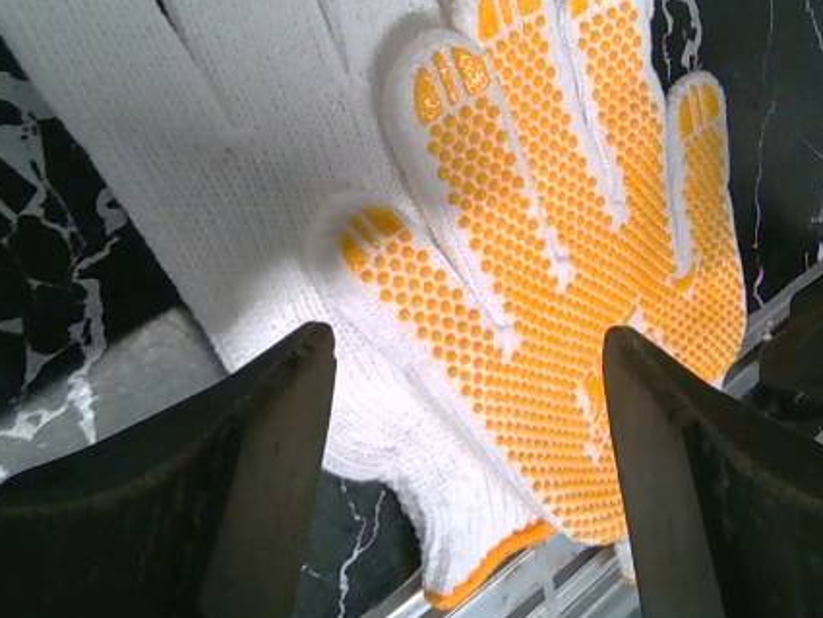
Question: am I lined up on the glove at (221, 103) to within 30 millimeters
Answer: No

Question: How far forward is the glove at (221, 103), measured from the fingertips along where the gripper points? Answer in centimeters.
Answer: About 3 centimeters

